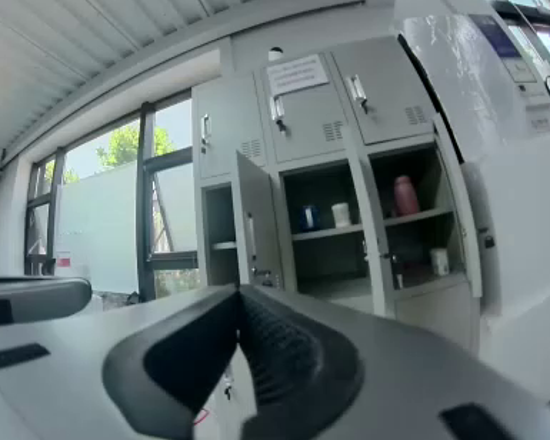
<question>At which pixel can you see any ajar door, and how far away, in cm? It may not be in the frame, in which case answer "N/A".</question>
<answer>[253, 219], 50.9 cm</answer>
